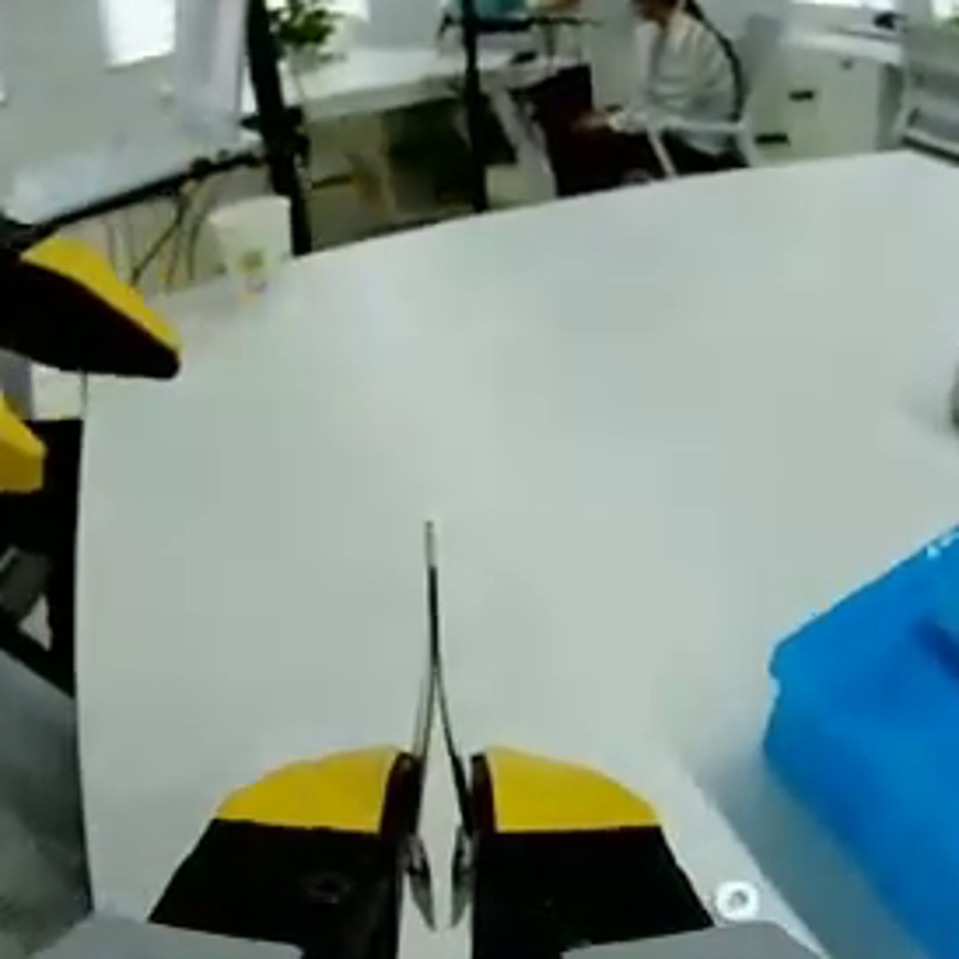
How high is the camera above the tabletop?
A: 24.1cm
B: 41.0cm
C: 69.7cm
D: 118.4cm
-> A
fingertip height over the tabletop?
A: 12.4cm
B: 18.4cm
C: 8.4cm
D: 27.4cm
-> A
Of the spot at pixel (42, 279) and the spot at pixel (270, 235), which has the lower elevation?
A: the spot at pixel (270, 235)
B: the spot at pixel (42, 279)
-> A
